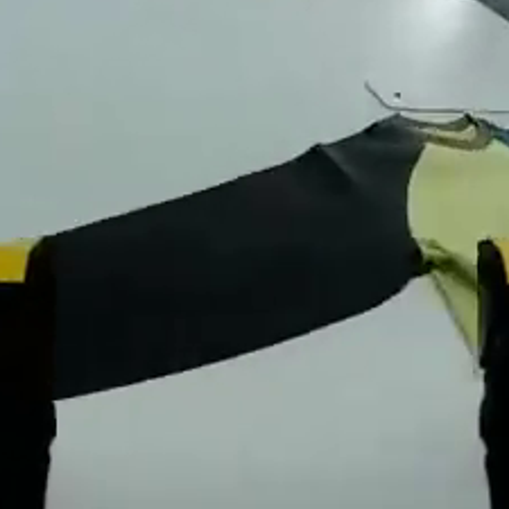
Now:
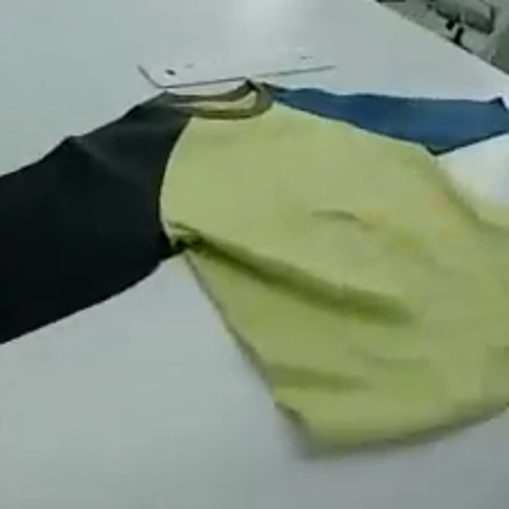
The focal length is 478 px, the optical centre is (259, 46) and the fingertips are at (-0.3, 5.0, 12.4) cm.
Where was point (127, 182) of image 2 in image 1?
[377, 196]
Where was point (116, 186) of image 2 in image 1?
[365, 199]
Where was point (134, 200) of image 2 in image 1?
[385, 215]
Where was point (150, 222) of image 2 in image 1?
[402, 239]
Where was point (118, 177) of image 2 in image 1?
[367, 191]
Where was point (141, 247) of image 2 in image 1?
[392, 263]
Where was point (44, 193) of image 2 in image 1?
[293, 197]
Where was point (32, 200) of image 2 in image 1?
[282, 202]
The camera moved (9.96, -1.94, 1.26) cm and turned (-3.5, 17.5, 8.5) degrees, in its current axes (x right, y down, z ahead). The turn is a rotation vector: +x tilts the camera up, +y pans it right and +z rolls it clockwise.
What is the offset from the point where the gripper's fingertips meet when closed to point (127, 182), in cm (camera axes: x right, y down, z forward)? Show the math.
Same point in image 1: (377, 196)
Lens distortion: too large to triangulate
Estimated depth ≈ 36.1 cm
Right of the camera ≈ -10.5 cm
Down from the camera ≈ 10.8 cm
Offset = (right, down, depth) − fingertips = (-10.5, 10.8, 36.1) − (-0.3, 5.0, 12.4) = (-10.2, 5.8, 23.7) cm
Between the fingers? no
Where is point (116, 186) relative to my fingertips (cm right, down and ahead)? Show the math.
Same point in image 1: (365, 199)
Lens distortion: too large to triangulate
Estimated depth ≈ 35.2 cm
Right of the camera ≈ -11.2 cm
Down from the camera ≈ 11.0 cm
Offset = (right, down, depth) − fingertips = (-11.2, 11.0, 35.2) − (-0.3, 5.0, 12.4) = (-10.9, 6.0, 22.8) cm
Between the fingers? no
